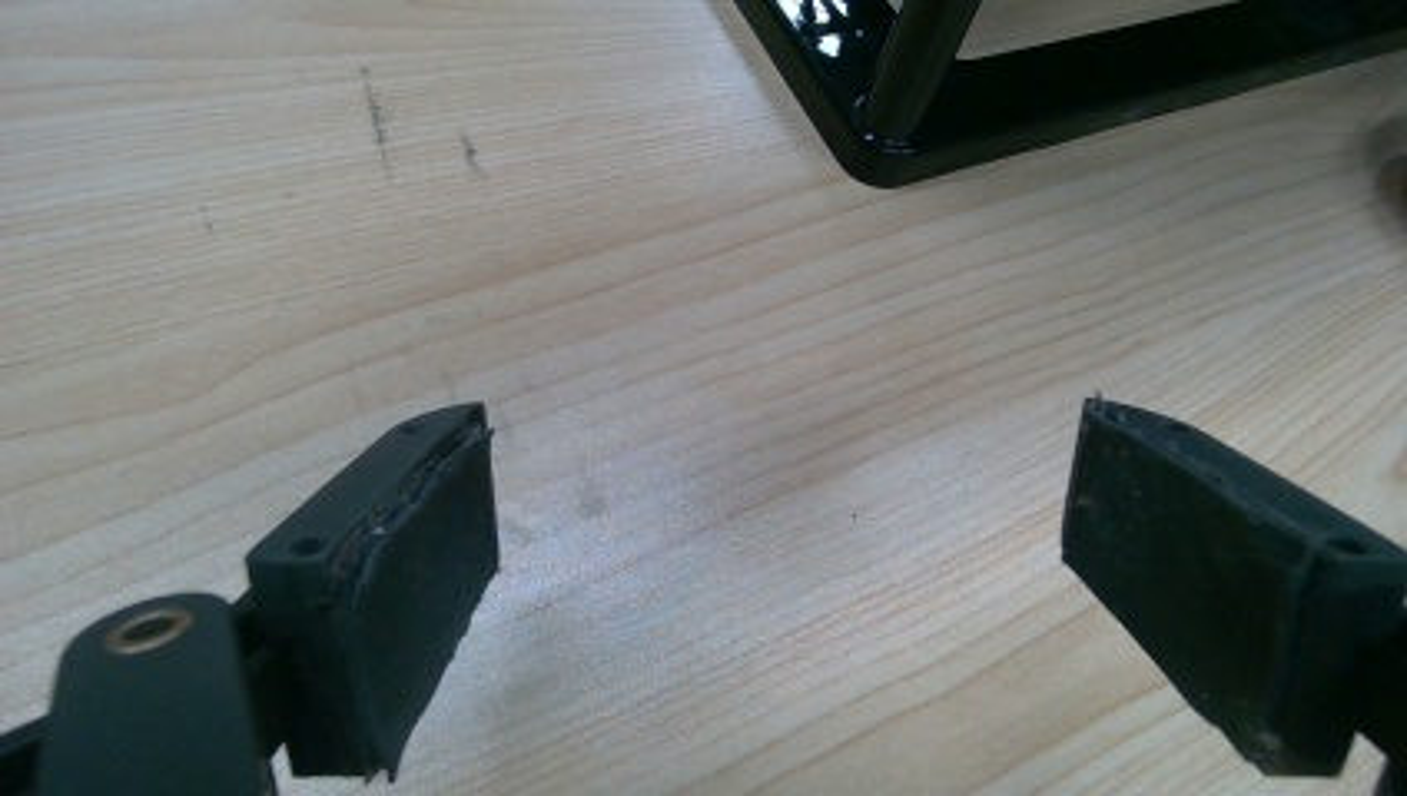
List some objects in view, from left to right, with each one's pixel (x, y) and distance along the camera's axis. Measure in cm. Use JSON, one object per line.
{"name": "black metal stand", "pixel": [350, 621], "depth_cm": 7.6}
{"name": "black metal stand", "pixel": [890, 97], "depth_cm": 18.2}
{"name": "black metal stand", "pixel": [1269, 608], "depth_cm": 7.9}

